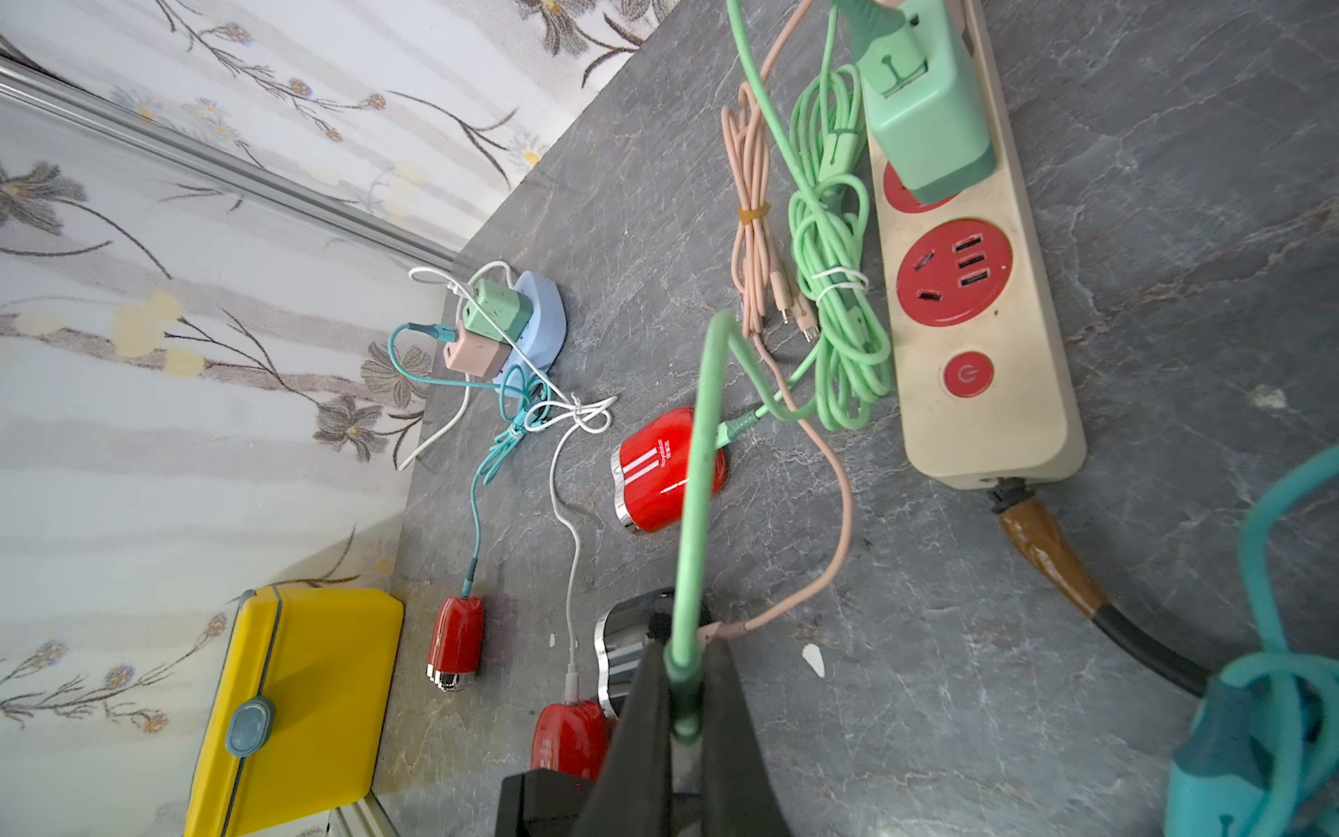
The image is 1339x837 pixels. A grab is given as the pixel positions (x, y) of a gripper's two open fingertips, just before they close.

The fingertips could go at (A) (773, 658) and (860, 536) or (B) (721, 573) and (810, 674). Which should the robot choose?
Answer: B

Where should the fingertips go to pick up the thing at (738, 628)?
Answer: [[807, 558], [868, 604]]

